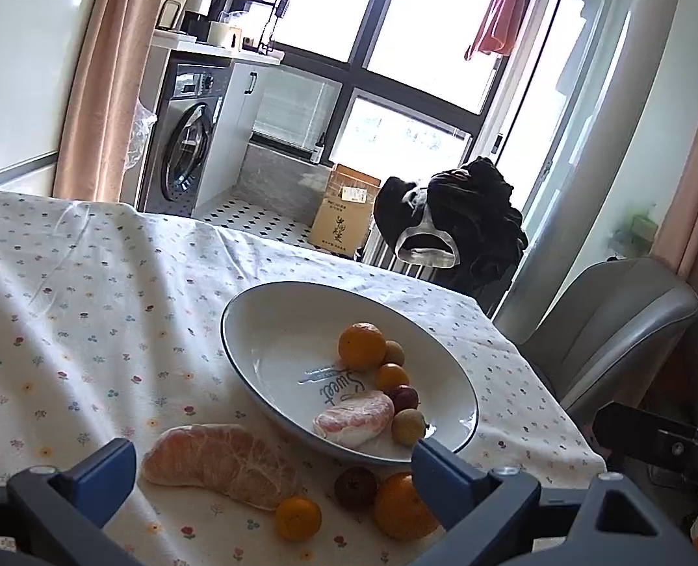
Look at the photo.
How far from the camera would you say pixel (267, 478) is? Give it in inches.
10.0 in

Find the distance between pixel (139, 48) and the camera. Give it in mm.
1105 mm

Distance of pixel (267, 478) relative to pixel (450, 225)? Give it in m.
1.146 m

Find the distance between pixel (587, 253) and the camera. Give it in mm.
1336 mm

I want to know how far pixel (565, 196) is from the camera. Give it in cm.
131.5 cm

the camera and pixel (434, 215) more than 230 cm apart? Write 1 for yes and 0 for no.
0

